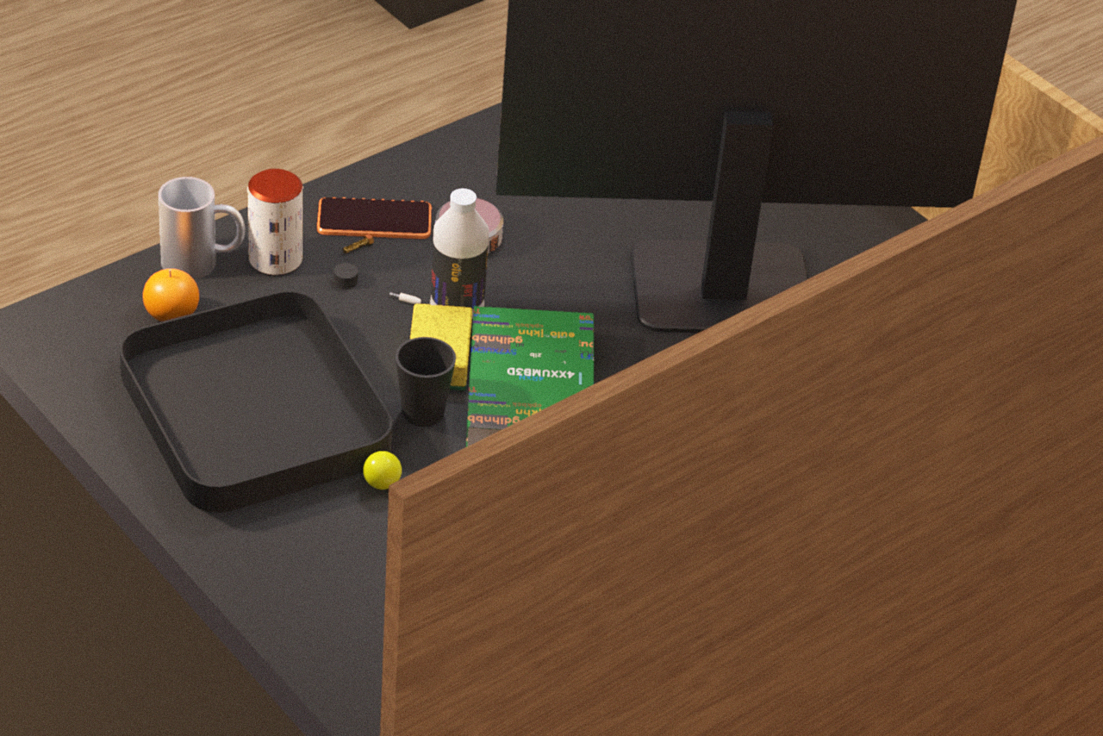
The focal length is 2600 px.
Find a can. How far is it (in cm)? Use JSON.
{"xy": [275, 221], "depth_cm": 315.4}
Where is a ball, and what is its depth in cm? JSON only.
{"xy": [382, 470], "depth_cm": 292.3}
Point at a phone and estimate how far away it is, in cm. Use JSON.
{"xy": [374, 218], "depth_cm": 329.9}
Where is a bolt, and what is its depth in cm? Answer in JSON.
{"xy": [359, 244], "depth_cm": 325.9}
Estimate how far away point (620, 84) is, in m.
3.03
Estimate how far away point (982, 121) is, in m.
3.09
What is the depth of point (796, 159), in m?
3.12
